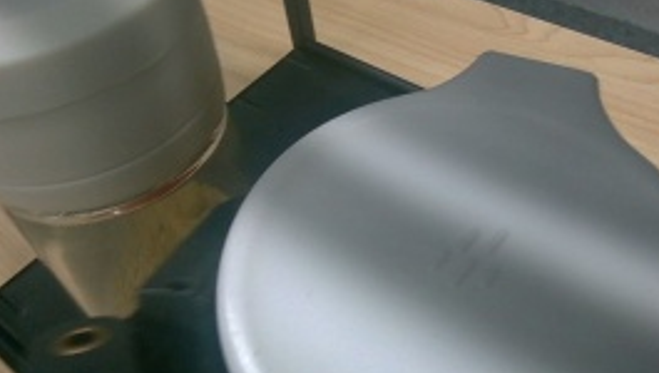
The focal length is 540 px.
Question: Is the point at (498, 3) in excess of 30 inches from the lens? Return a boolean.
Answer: true

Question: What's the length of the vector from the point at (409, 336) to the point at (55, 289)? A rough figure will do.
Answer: approximately 9 inches

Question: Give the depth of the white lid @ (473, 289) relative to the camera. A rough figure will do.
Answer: approximately 3 inches

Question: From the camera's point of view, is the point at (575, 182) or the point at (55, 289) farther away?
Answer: the point at (55, 289)

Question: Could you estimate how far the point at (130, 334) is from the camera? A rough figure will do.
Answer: approximately 3 inches

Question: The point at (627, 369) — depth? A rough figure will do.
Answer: approximately 2 inches

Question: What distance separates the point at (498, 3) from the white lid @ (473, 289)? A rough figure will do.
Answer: approximately 62 inches

